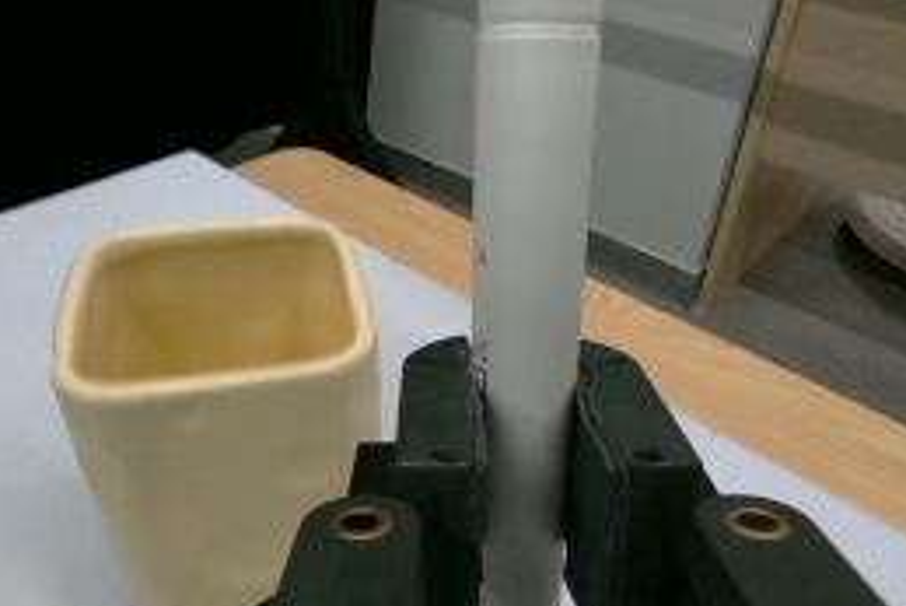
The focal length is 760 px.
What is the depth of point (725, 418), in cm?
37.4
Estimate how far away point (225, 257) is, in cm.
24.6
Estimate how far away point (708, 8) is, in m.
1.234
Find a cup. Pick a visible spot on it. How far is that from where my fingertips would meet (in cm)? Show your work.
Where the fingertips would meet: at (510, 397), depth ≈ 11.2 cm
Cup: at (218, 345), depth ≈ 26.6 cm
Ahead = object depth - fingertip depth = 26.6 - 11.2 = 15.4 cm
Right of the fingertips ≈ -9.0 cm
Down from the fingertips ≈ -0.9 cm
Distance = √(ahead² + right² + down²) = √(15.4² + (-9.0)² + (-0.9)²) = 17.9 cm
